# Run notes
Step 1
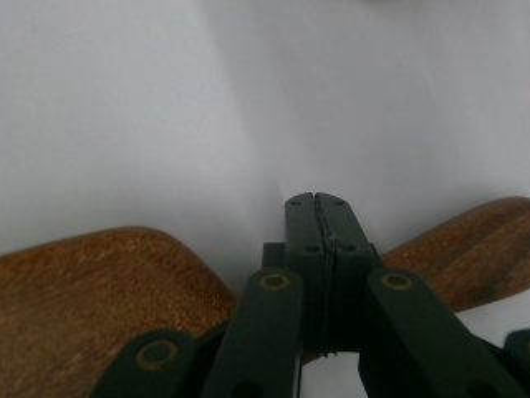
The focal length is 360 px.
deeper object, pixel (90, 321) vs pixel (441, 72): Pixel (441, 72)
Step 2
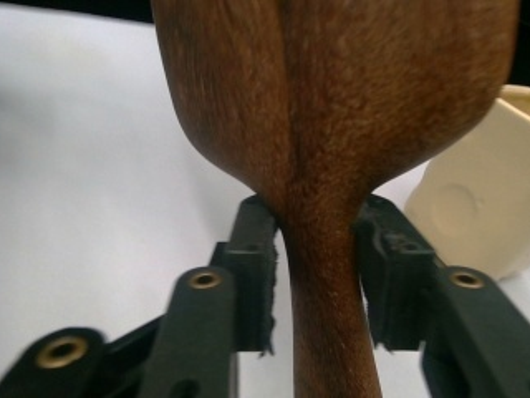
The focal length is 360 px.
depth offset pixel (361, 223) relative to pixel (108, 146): -168 mm
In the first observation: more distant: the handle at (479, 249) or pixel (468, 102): Pixel (468, 102)
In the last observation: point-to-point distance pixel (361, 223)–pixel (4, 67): 332 mm
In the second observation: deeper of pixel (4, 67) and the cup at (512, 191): Pixel (4, 67)
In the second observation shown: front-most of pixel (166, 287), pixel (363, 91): Pixel (363, 91)
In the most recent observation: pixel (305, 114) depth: 86 mm
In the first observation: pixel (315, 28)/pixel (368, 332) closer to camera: Pixel (368, 332)
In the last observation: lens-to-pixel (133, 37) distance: 403 mm
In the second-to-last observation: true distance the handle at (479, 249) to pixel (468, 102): 59 mm
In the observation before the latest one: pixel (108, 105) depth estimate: 121 mm
